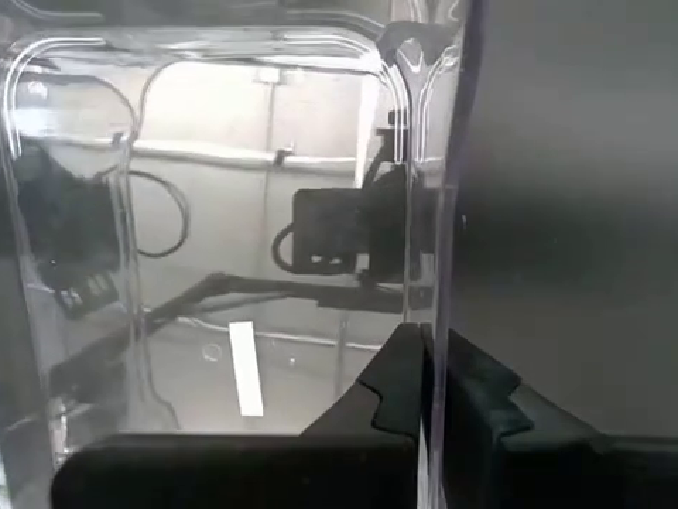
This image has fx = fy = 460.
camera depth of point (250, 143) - 17 cm
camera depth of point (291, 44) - 16 cm
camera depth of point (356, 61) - 15 cm
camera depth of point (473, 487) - 7 cm
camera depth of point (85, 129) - 18 cm
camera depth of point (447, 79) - 15 cm
